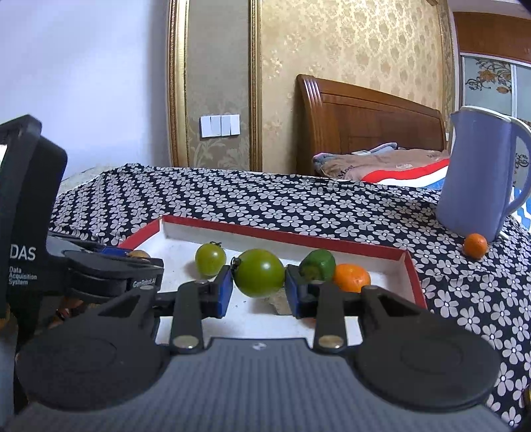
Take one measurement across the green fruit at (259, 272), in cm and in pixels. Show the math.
True size ≈ 2.8 cm
Edge pixels: (259, 249), (259, 297)
Size in the image = 297 - 249 = 48 px
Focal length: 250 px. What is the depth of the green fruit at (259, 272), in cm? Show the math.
Distance = focal length * true size / size in the image = 250 * 2.8 / 48 = 14.6 cm
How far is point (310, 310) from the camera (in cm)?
9.1
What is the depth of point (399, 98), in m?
1.487
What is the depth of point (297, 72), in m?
1.125
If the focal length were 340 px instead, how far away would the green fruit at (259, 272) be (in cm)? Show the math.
Distance = focal length * true size / size in the image = 340 * 2.8 / 48 = 19.8 cm
